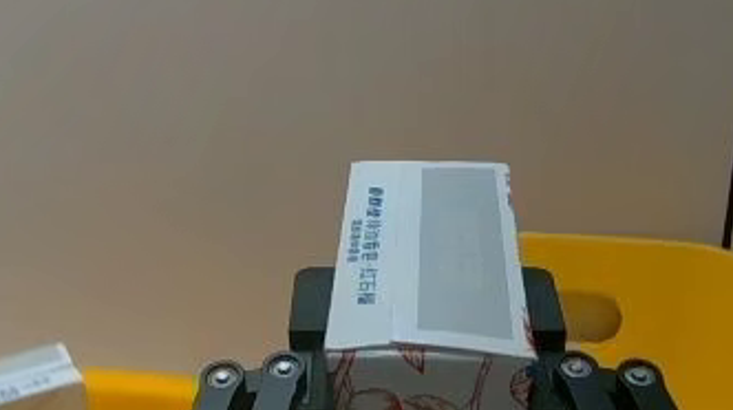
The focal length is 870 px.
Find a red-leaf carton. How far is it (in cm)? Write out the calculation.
Location: (429, 349)
Edge pixels: (328, 324), (527, 316)
Size in the image = sqrt((527 - 328)**2 + (324 - 316)**2) = 199 px
True size ~ 3.5 cm
Depth = focal length * true size / size in the image = 870 * 3.5 / 199 = 15.3 cm
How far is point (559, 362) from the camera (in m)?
0.152
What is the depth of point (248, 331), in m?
0.469
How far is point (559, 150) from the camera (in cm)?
42.8
